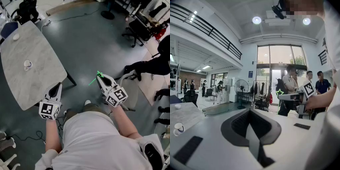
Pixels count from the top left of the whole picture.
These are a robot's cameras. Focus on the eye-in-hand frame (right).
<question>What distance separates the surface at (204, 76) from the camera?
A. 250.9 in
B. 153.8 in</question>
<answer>B.</answer>
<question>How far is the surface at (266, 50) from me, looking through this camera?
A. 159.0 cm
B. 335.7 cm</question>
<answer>B.</answer>
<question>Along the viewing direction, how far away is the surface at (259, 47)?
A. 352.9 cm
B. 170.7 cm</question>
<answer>A.</answer>
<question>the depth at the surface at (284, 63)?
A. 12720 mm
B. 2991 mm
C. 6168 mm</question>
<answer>B.</answer>
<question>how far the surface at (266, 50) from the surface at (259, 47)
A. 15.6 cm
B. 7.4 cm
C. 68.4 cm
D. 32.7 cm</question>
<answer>C.</answer>
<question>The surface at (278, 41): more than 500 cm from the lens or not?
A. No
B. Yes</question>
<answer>A.</answer>
